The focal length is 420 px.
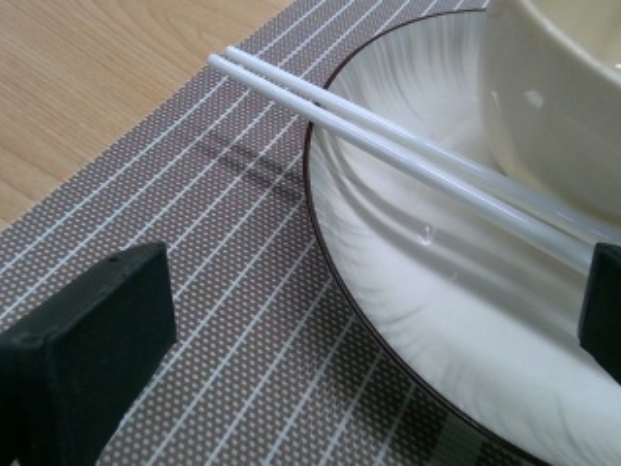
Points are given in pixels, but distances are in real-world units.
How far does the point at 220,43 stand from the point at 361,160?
10.6cm

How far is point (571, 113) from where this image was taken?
9.6 cm

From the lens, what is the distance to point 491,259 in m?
0.140

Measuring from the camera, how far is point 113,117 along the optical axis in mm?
177

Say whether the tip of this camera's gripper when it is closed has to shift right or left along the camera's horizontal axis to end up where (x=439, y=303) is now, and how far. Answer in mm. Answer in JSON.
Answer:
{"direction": "right", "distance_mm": 24}

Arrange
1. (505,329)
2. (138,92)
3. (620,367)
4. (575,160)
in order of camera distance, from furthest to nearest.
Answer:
(138,92) → (505,329) → (575,160) → (620,367)

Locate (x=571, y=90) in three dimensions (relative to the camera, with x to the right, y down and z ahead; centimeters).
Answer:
(6.0, -3.3, 9.2)

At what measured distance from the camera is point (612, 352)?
0.254ft

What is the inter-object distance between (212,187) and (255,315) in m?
0.054

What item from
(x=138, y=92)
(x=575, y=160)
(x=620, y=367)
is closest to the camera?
(x=620, y=367)

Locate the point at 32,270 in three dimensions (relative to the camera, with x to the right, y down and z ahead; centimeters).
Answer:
(-8.8, 1.2, 13.9)

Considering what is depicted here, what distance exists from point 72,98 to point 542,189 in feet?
0.605

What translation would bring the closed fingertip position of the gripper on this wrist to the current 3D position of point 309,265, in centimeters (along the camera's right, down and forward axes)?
(-1.6, 0.4, 3.2)

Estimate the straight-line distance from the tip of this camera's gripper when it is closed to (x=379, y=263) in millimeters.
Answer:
21

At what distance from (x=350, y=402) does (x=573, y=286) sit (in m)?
0.084

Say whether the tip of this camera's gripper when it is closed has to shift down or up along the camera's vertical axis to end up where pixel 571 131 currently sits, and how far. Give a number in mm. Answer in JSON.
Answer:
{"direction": "up", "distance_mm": 31}

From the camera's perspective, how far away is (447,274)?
0.135 m

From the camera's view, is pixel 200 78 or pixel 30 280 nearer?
pixel 30 280

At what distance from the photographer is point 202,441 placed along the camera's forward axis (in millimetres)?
114

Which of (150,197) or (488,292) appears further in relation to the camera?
(150,197)

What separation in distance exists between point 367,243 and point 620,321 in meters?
0.072

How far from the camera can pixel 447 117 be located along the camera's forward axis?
0.563 feet

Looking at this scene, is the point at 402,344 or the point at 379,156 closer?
the point at 402,344

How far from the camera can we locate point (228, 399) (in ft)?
0.393

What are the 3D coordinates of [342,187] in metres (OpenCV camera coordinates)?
(0.011, -0.015, 0.138)

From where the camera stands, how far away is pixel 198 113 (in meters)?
0.180

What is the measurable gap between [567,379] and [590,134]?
0.070 m
